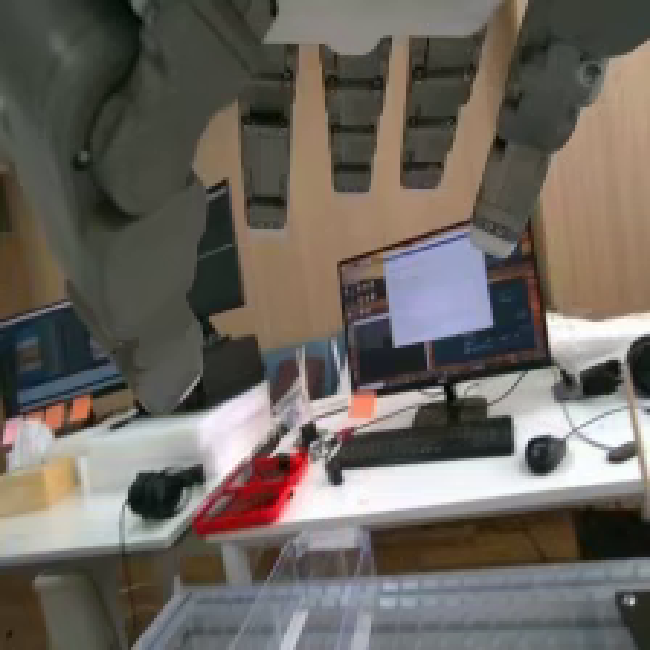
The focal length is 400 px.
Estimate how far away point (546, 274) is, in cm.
242.5
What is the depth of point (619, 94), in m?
2.253
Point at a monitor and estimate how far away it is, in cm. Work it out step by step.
Pixel: (428, 309)
Endpoints: (346, 322), (537, 291)
Size in the image = √((537 - 346)² + (322 - 291)²) = 193 px
True size ≈ 52.3 cm
Distance from the camera = focal length · true size / size in the image = 400 · 52.3 / 193 = 108.4 cm
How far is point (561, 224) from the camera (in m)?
2.360
